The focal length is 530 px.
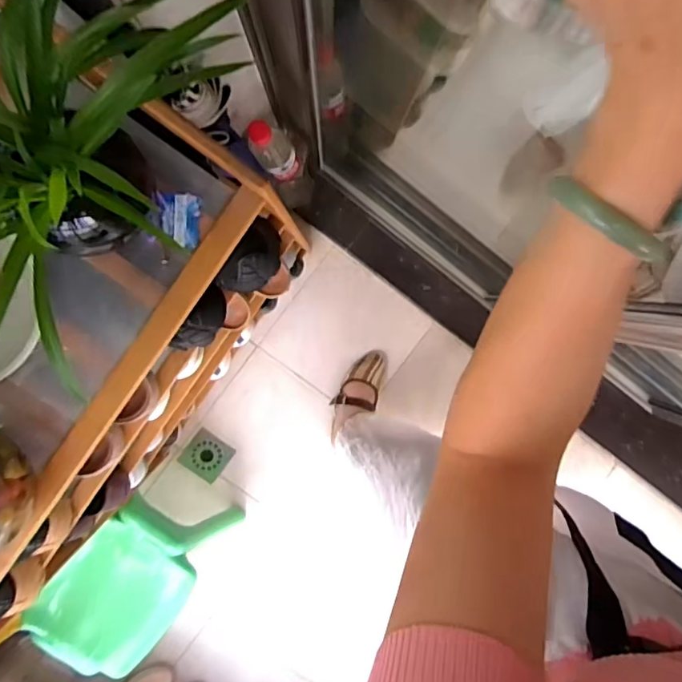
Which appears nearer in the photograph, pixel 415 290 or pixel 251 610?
pixel 415 290

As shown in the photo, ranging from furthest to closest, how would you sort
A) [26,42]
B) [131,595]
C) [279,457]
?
[279,457] → [131,595] → [26,42]

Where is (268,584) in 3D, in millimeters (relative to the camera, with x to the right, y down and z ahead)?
(-170, 604, 1363)

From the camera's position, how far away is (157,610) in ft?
3.402

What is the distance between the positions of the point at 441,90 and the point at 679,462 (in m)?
1.061

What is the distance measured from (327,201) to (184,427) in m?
0.605

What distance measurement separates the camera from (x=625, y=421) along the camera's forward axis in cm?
124.5

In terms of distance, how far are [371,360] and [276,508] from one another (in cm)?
44.9

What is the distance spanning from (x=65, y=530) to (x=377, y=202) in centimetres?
86.4

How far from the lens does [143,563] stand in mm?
1013

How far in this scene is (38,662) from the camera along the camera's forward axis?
1.298m

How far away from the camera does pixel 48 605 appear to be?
38.43 inches

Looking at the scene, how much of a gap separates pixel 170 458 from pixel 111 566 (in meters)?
0.297

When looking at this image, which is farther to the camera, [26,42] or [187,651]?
[187,651]

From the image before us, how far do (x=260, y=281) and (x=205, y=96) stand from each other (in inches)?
7.66

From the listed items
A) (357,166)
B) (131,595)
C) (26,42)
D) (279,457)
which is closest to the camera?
(26,42)

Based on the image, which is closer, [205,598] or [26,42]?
[26,42]

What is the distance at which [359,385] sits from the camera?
1.206 metres

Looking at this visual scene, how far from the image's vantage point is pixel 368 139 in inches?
45.38

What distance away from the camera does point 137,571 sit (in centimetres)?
101.3

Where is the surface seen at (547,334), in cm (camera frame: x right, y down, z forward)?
(11.4, -0.4, 27.8)

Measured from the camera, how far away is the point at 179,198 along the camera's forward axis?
1.437ft

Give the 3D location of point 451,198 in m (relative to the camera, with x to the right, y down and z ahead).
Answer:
(0.264, -0.335, 1.203)
